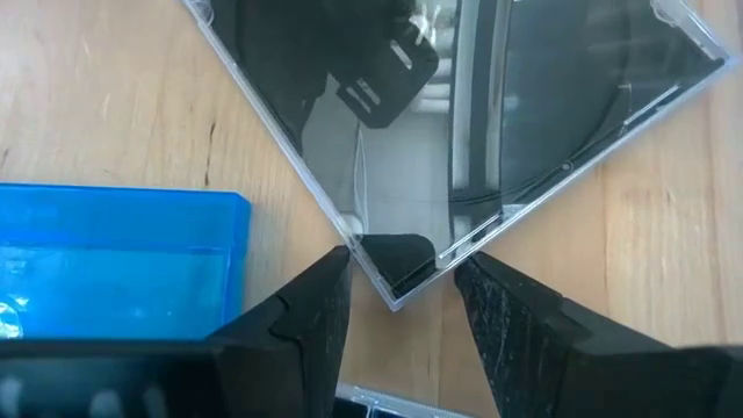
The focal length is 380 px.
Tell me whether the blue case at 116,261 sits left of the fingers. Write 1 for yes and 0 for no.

1

